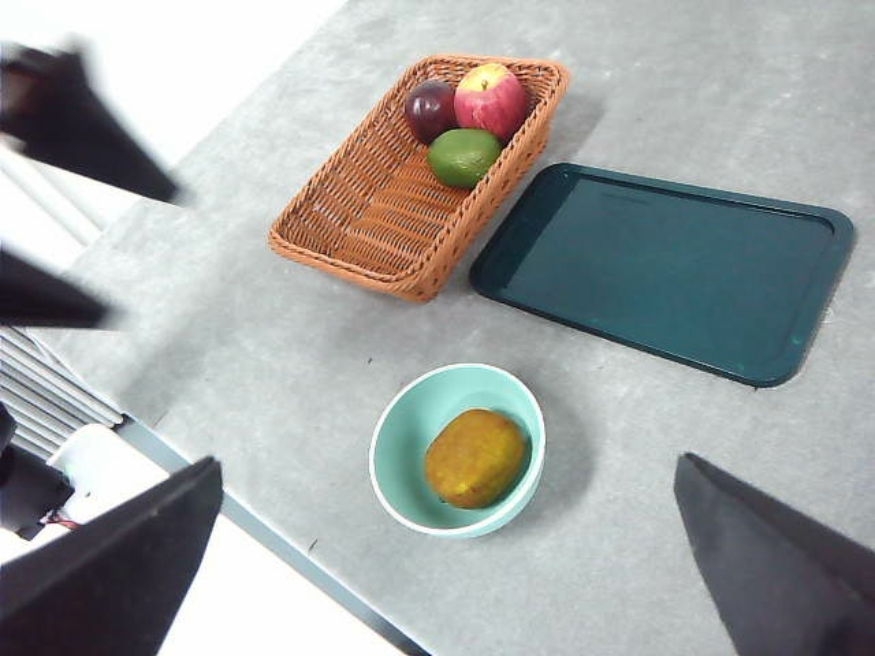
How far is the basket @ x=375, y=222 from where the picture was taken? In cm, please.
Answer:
62.2 centimeters
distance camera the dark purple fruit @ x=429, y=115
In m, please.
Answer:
0.611 meters
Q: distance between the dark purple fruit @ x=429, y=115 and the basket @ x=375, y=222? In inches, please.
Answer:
4.6 inches
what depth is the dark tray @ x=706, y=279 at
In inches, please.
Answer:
18.5 inches
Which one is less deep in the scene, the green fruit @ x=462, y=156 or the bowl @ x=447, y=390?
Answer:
the bowl
